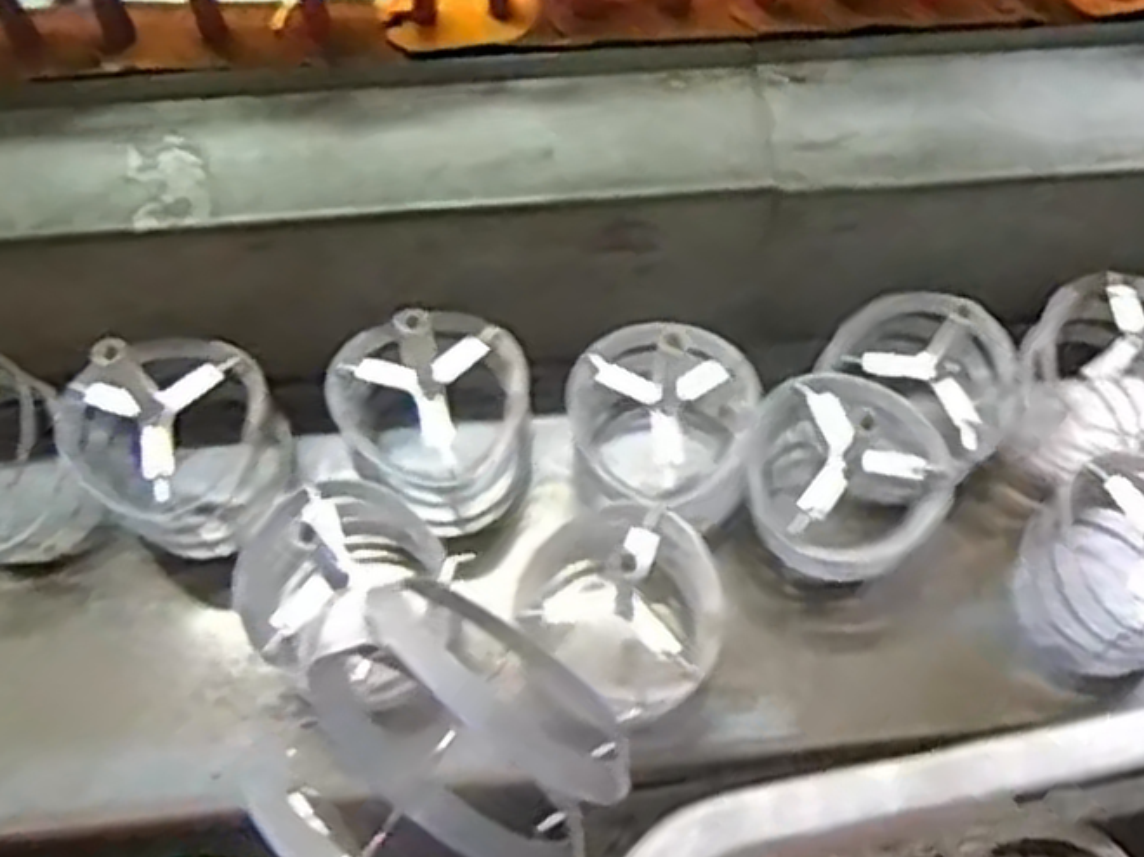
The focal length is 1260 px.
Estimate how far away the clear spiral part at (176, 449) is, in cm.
76.3
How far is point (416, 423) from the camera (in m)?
0.73
